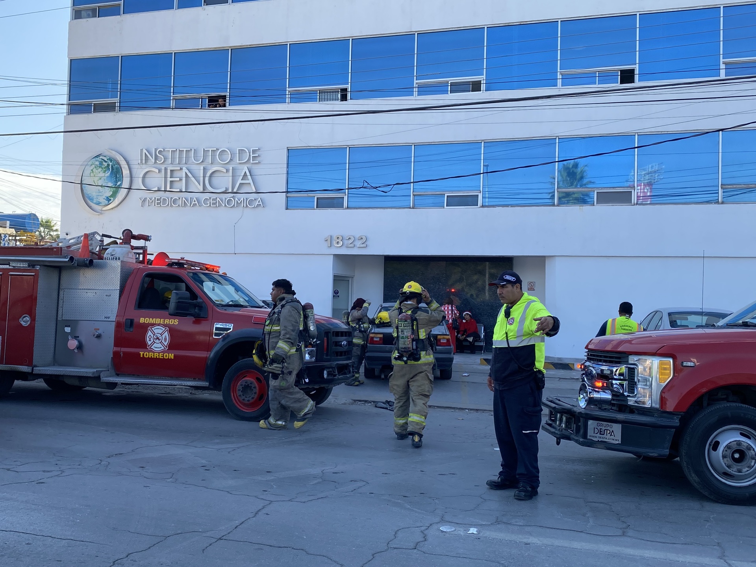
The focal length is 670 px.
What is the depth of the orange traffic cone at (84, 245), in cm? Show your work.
Opposite edges: (84, 233), (84, 258)
True size ≈ 36.4 cm
Size in pixels = 258 − 233 = 25 px
Distance from the camera = focal length × true size ÷ size in pixels = 670 × 36.4 ÷ 25 = 975.5 cm
